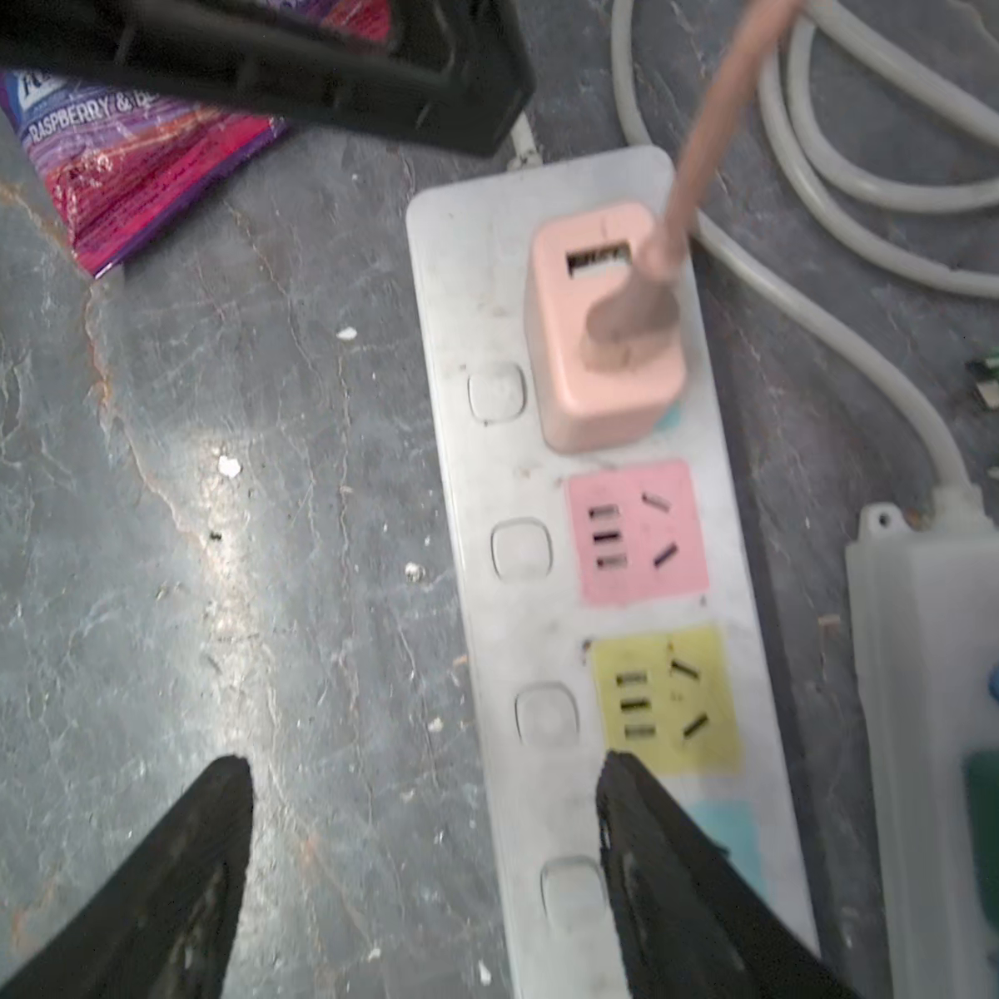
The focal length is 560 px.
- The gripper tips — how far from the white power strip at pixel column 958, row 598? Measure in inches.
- 5.9 in.
